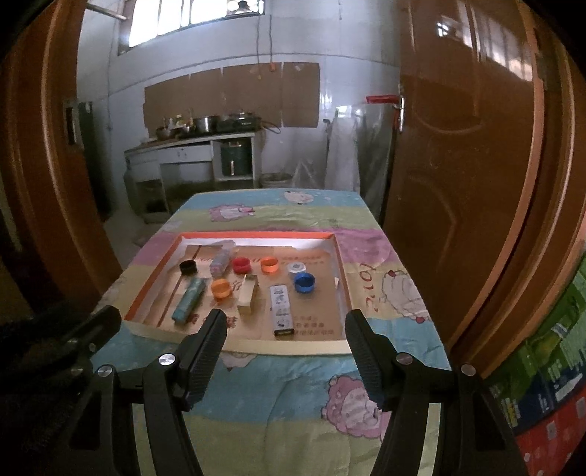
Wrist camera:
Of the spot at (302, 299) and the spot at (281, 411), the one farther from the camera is the spot at (302, 299).
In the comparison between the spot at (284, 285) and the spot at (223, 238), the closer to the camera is the spot at (284, 285).
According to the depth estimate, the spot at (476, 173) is 437 mm from the camera.
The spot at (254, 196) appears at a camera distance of 665 mm.
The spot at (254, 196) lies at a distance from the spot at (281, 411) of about 576 mm.
